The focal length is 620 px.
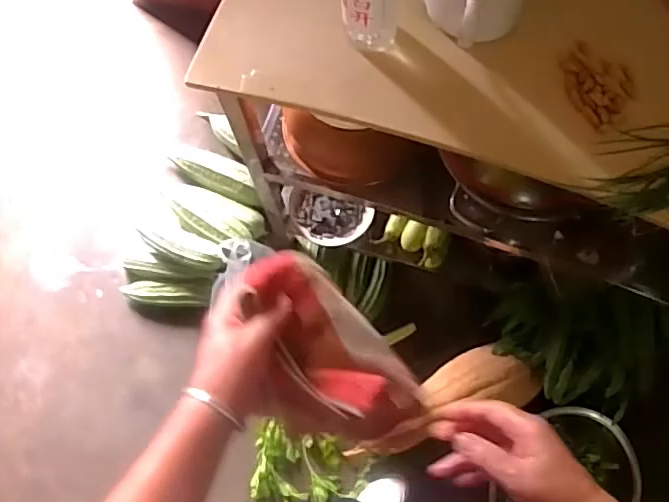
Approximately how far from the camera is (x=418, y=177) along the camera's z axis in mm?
1061

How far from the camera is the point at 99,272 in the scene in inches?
58.14

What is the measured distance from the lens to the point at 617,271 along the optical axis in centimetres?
96.5

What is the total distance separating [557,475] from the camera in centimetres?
41.9

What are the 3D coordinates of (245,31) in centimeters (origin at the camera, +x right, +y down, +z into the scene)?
(-10.9, -27.8, 73.4)

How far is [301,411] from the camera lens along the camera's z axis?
1.717ft

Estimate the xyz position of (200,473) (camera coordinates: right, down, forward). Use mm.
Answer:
(-106, 173, 454)

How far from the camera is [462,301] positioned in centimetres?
157.2

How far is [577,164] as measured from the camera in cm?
67.4

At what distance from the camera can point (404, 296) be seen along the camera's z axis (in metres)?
1.480

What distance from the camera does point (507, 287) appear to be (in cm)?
131.9
